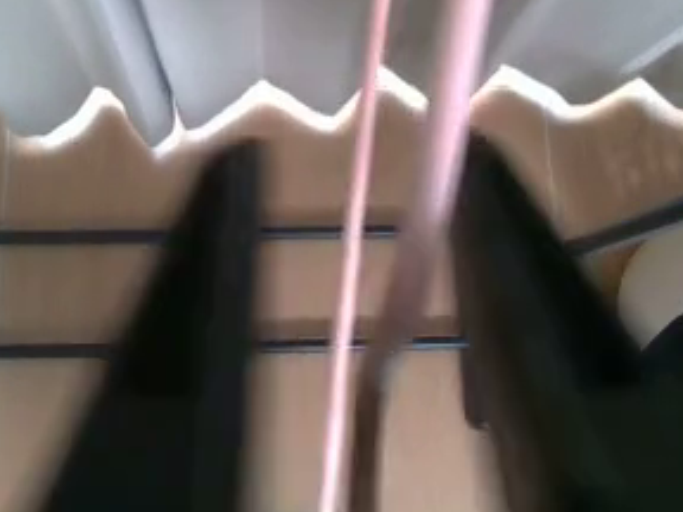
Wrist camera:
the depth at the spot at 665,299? 1017 millimeters
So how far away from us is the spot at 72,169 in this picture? 1126 millimeters
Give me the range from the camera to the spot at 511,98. 1174 millimeters
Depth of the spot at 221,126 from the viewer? 1137 millimeters
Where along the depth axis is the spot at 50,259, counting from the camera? 1100 millimeters
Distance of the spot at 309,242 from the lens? 1133 millimeters
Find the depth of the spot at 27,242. 1092 millimeters
